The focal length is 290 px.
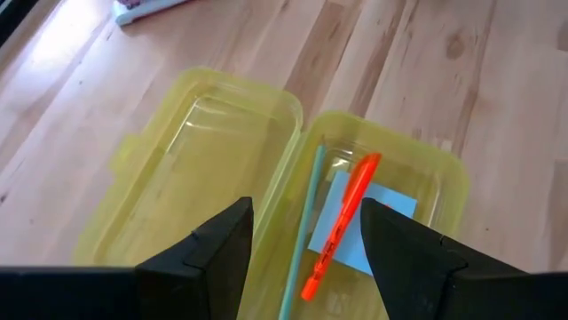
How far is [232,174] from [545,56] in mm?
361

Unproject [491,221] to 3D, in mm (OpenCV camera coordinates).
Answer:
(195, 56, 270)

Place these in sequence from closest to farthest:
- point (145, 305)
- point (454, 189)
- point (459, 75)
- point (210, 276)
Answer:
point (145, 305) → point (210, 276) → point (454, 189) → point (459, 75)

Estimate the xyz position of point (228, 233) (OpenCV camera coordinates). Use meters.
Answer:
(-0.015, 0.018, 0.074)

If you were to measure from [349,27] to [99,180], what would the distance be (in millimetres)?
314

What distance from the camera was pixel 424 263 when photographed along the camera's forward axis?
6.6cm

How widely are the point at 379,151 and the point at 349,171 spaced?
3.8 centimetres

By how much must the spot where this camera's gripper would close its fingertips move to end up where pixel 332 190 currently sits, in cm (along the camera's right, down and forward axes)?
(3.3, 0.7, 15.6)

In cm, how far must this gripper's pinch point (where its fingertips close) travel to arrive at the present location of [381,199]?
17.3

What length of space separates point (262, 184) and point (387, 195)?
0.118 metres

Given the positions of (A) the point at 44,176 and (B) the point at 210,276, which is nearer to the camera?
(B) the point at 210,276

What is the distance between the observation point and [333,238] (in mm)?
250

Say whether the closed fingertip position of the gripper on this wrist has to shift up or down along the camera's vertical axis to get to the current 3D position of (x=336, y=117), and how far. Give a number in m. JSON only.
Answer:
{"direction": "up", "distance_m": 0.065}

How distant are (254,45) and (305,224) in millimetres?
204

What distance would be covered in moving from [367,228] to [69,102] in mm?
345

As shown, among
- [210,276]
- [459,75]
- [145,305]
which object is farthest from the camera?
[459,75]

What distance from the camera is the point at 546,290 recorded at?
0.040 metres

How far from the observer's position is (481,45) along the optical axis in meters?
0.318

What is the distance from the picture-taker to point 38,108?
305mm

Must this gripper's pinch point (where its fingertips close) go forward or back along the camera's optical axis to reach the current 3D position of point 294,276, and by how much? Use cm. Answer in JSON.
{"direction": "forward", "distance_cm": 14.1}

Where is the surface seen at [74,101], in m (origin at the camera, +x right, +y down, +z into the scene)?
(-0.228, -0.065, 0.306)

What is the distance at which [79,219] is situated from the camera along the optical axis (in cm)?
27.4

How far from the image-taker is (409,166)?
0.281 meters

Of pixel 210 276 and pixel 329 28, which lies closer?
pixel 210 276

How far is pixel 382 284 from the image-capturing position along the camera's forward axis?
0.087 m

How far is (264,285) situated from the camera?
0.835ft

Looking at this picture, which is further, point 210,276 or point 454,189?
point 454,189
